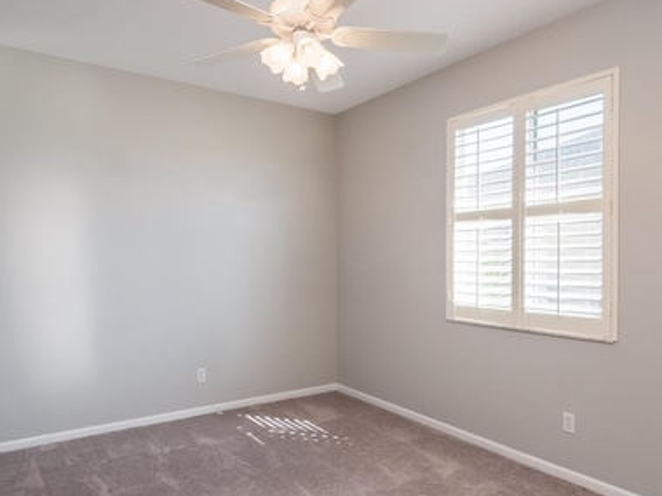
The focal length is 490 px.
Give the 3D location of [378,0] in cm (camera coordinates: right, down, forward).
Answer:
(26, -137, 273)

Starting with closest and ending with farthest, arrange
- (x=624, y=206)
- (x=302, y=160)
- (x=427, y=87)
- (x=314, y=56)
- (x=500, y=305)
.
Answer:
(x=314, y=56), (x=624, y=206), (x=500, y=305), (x=427, y=87), (x=302, y=160)

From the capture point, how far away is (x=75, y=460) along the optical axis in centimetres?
316

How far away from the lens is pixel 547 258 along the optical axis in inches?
119

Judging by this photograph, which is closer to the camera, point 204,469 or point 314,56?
point 314,56

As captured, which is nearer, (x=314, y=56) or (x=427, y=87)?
(x=314, y=56)

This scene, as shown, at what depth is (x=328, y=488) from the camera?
9.24ft

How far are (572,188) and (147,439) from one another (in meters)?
3.35

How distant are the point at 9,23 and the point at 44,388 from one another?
96.5 inches

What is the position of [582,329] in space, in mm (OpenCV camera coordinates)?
(1459, 478, 2848)

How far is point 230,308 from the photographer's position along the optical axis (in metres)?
4.28

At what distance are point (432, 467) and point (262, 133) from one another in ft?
10.2

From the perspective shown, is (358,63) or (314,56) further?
(358,63)

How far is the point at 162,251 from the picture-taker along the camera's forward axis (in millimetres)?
3954

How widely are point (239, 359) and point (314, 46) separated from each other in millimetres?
3073

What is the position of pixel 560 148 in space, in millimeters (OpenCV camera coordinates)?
(1371, -593, 2959)

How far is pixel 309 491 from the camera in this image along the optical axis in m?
2.77

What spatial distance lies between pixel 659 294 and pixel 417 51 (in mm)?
1762

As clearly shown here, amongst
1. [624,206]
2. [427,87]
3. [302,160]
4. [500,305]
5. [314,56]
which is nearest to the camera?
[314,56]

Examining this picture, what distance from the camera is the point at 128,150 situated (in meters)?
3.79

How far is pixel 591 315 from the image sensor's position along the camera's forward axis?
2809mm

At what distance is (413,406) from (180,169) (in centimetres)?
276

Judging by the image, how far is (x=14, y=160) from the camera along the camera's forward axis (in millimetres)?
3348
